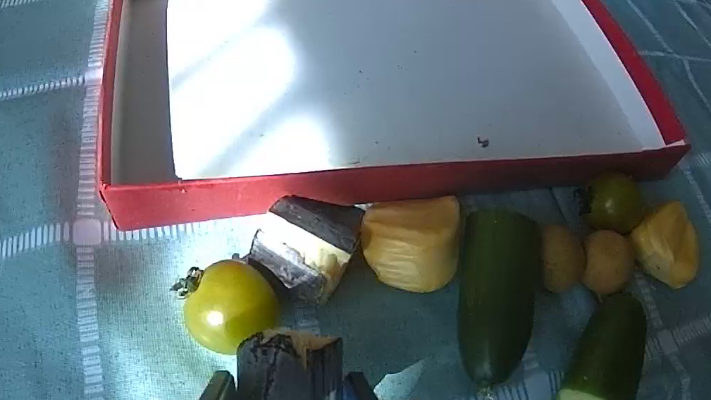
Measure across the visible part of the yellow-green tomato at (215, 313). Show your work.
Real span ~ 3.4 cm
Opposite edges: (188, 332), (265, 280)
Span in pixels = sqrt((265 - 188)**2 + (332 - 280)**2) = 93 px
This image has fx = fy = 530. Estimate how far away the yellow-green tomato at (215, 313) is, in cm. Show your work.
Depth = focal length * real span / span in pixels = 530 * 3.4 / 93 = 19.4 cm
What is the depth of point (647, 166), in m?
0.244
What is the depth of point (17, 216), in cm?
22.3
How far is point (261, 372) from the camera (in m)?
0.148
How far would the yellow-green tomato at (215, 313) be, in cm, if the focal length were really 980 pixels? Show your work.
Depth = focal length * real span / span in pixels = 980 * 3.4 / 93 = 35.8 cm
